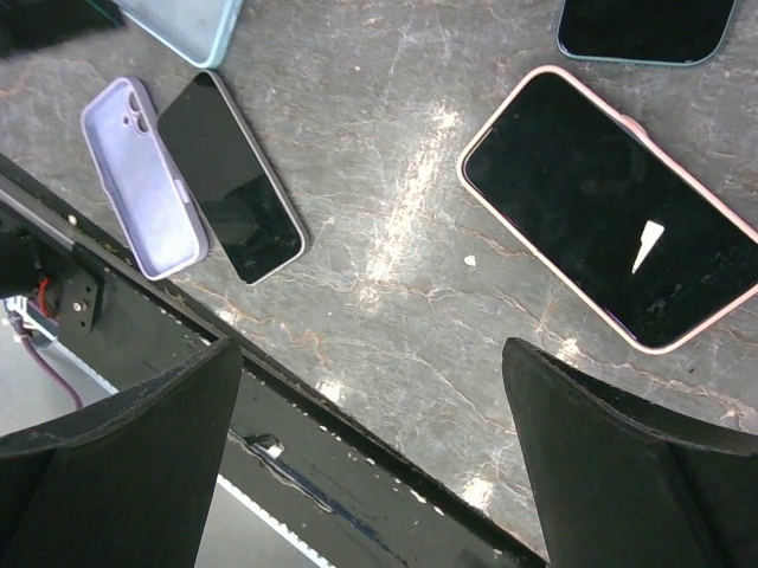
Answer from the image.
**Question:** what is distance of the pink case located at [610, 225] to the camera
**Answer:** about 23.4 centimeters

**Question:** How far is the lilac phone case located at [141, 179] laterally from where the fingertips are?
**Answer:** 18.8 centimeters left

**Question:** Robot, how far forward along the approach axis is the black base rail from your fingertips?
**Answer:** about 4.9 centimeters

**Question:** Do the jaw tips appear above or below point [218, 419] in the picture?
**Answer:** above

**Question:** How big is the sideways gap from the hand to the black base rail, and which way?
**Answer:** 6.3 centimeters left

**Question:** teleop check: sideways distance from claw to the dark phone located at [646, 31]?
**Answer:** 12.8 centimeters right

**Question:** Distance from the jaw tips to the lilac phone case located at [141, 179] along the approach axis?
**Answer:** about 22.9 centimeters

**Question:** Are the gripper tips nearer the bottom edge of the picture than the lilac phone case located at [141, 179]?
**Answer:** yes

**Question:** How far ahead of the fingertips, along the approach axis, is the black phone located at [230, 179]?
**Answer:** about 19.3 centimeters

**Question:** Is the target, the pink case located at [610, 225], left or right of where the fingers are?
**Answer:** right

